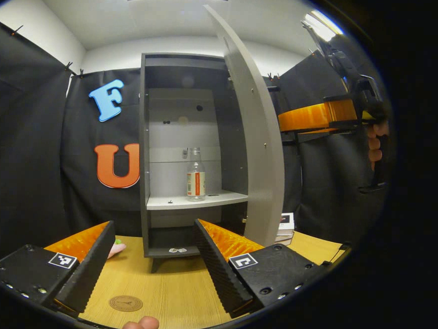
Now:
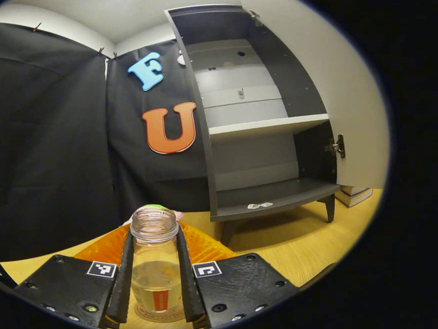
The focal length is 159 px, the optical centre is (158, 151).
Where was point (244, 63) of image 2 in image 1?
[199, 119]
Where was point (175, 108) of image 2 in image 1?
[126, 147]
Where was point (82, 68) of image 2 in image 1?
[46, 85]
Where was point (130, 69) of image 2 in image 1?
[92, 93]
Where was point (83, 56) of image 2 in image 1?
[51, 71]
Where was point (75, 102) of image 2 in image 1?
[35, 125]
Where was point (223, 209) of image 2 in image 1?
[152, 249]
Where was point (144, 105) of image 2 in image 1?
[97, 136]
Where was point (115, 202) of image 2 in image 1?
[67, 223]
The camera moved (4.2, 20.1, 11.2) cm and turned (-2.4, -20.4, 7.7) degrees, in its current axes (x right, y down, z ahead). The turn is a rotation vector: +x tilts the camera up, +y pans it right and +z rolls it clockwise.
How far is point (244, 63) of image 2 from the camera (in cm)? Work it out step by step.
Same point in image 1: (199, 119)
Lens distortion: too large to triangulate
Depth ≈ 54.9 cm
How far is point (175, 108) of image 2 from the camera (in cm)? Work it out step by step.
Same point in image 1: (126, 147)
Lens distortion: too large to triangulate
Depth ≈ 84.2 cm
